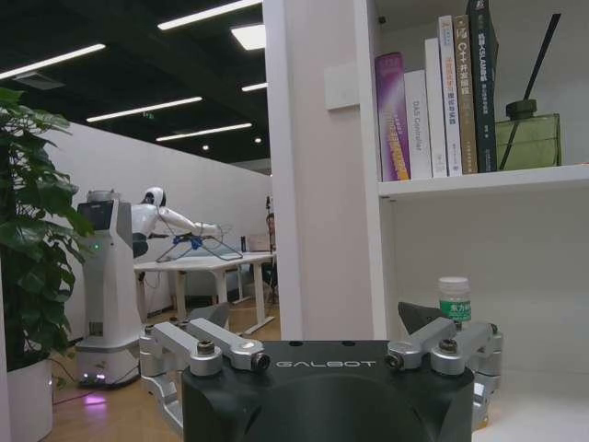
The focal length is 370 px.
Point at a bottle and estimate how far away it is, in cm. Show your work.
Pixel: (455, 287)
Edges: (439, 304), (469, 302)
Size in the image = √((469 - 439)² + (304 - 302)²) = 30 px
Real size ≈ 3.9 cm
Distance = focal length · real size / size in the image = 370 · 3.9 / 30 = 48.1 cm
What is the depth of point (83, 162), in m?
3.70
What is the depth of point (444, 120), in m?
0.52
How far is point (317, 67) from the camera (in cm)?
78.6
